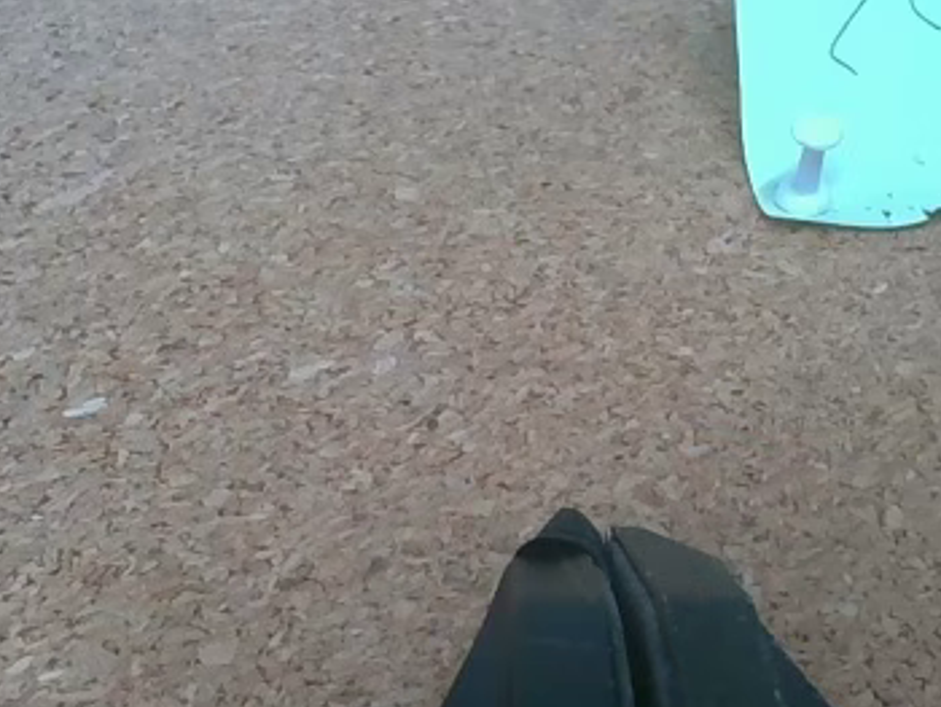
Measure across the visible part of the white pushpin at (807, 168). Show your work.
Real span ≈ 1.4 cm
Edges: (797, 214), (819, 118)
Span in the image = √((819 - 797)² + (214 - 118)²) = 98 px
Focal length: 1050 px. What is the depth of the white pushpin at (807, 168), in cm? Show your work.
Distance from the camera = focal length × real span / span in the image = 1050 × 1.4 / 98 = 15.0 cm
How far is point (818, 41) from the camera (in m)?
0.15
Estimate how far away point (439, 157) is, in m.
0.15
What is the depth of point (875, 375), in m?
0.12
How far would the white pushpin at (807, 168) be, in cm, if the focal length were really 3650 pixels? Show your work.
Distance from the camera = focal length × real span / span in the image = 3650 × 1.4 / 98 = 52.1 cm
